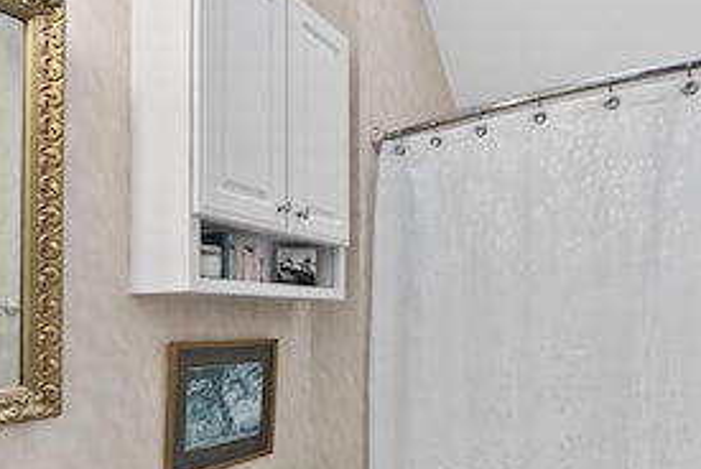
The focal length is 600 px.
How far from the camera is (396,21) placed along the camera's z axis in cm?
192

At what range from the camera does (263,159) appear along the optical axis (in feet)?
4.27

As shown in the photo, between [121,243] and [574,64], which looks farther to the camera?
[574,64]

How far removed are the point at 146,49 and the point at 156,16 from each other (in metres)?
0.06

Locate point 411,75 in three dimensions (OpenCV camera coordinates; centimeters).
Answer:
(18, -48, 199)

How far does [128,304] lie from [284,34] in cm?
69

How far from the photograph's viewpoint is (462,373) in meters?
1.52

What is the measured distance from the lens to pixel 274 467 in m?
1.51

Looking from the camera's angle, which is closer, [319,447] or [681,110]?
[681,110]

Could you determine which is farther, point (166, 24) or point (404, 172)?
point (404, 172)

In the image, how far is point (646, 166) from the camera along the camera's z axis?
1370mm

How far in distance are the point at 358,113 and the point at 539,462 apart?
1.02 meters

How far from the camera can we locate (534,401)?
4.66 ft

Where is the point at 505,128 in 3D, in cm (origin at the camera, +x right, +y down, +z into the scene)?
(37, -24, 154)

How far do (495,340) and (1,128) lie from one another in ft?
3.78

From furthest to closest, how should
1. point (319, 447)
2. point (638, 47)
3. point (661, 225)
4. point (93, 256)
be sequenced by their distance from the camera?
1. point (638, 47)
2. point (319, 447)
3. point (661, 225)
4. point (93, 256)

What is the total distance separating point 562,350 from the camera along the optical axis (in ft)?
4.61

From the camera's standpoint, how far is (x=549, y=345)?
1.42 meters

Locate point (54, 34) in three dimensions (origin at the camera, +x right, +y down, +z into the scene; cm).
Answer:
(-52, -34, 107)

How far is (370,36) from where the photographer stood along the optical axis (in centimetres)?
177

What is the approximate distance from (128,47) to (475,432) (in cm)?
118

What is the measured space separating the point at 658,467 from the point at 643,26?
50.7 inches

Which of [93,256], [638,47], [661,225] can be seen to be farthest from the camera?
[638,47]
